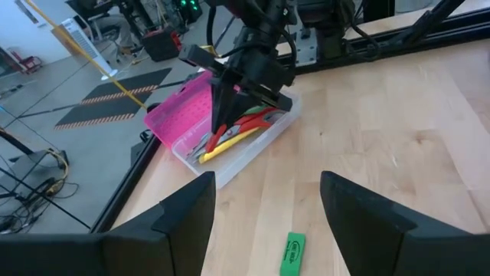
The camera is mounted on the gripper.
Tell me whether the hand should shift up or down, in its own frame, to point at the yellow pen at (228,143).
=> You'd move down.
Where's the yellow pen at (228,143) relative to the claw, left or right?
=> Left, as far as I can tell.
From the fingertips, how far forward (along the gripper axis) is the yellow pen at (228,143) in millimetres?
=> Roughly 311 mm.
